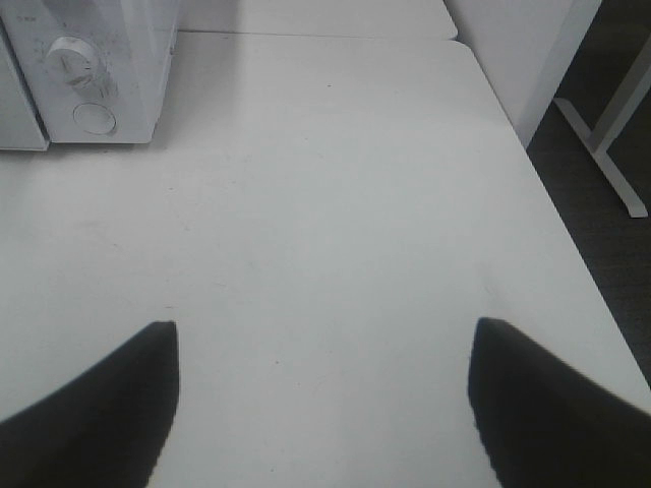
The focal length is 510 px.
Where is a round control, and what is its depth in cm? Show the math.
Position in the image: (71, 60)
Endpoints: (63, 82), (83, 41)
Span in the image = √((83 - 63)² + (82 - 41)²) = 46 px
Real span ≈ 3.9 cm
Depth = focal length × real span / span in the image = 510 × 3.9 / 46 = 43.2 cm
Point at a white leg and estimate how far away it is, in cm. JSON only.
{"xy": [636, 207], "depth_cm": 154.4}
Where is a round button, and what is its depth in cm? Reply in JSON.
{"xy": [94, 117], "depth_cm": 47.7}
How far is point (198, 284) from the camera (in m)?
0.424
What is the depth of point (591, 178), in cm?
164.6
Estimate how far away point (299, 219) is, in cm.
48.1
